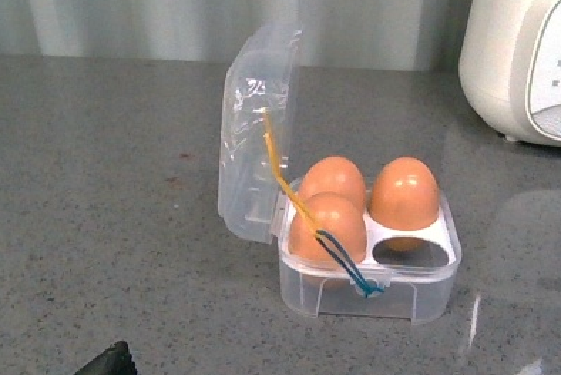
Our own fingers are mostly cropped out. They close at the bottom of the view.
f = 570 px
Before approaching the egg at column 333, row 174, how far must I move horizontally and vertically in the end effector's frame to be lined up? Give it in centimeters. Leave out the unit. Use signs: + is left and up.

-0.2, -6.1

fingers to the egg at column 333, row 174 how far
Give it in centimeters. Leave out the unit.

23.5

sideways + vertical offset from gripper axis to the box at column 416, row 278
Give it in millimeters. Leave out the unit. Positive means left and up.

-43, -92

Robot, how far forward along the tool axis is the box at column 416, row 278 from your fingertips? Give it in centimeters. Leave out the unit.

16.6

